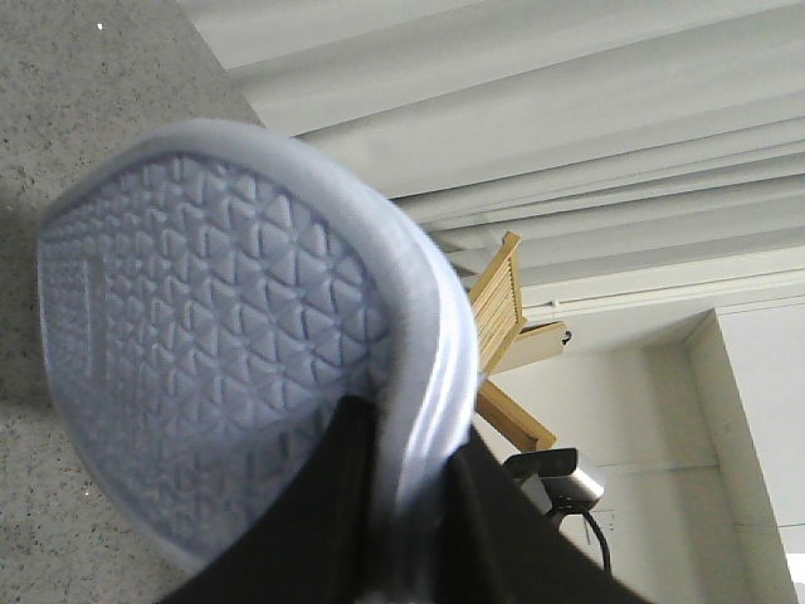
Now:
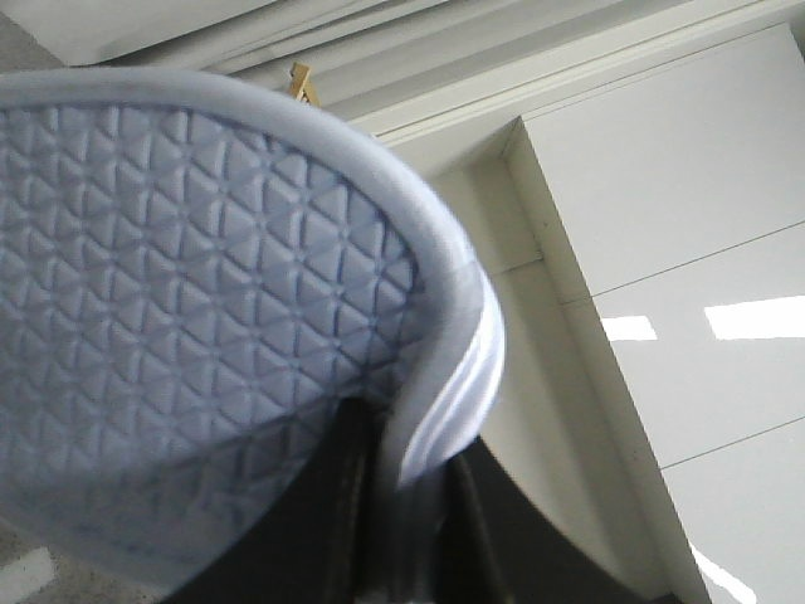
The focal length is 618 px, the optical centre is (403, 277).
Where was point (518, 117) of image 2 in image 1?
[712, 310]
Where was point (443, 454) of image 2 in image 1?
moved
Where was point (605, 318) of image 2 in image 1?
[791, 553]
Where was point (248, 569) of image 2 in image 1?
on the gripper
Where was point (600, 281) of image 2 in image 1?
[791, 509]
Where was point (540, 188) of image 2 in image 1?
[728, 388]
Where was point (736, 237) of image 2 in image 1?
out of view
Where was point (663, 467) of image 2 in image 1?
out of view
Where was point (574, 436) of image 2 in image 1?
out of view
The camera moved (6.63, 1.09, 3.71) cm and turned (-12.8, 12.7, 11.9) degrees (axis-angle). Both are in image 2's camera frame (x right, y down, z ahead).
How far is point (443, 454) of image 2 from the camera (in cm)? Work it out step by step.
Match in image 1: it moved, so can't triangulate
Depth ≈ 9.5 cm
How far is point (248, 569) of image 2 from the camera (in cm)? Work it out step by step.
Match in image 1: it moves with the camera, so can't triangulate
Depth ≈ 6.6 cm
